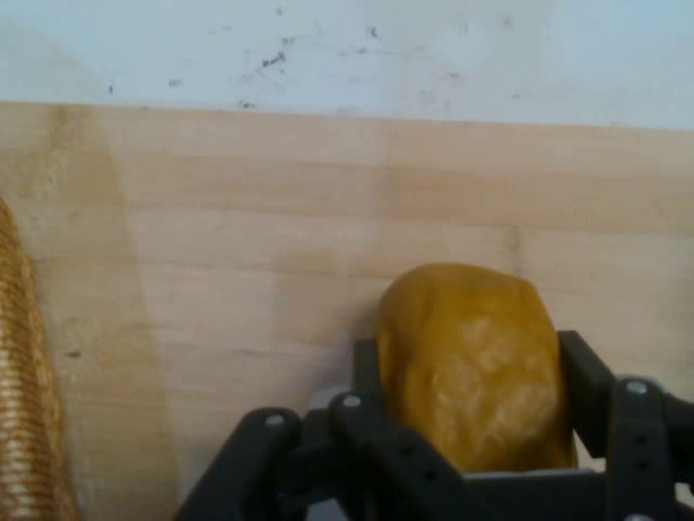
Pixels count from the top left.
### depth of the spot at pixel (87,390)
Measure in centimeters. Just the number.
25

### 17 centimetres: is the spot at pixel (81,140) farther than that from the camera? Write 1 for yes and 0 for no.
1

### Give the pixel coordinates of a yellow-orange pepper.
(471,364)

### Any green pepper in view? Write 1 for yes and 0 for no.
0

